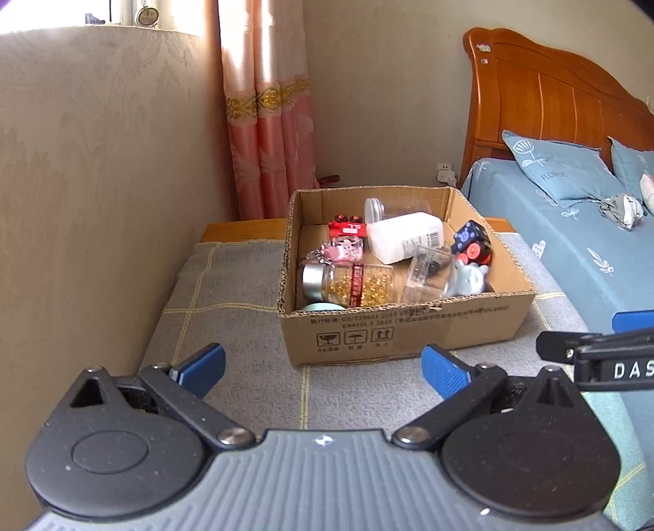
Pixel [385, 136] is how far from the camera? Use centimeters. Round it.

126cm

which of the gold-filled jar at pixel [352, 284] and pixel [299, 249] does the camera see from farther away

pixel [299, 249]

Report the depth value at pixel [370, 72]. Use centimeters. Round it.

107cm

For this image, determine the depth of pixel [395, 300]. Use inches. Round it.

13in

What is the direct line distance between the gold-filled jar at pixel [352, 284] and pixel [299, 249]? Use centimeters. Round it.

14cm

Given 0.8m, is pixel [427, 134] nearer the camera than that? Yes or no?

no

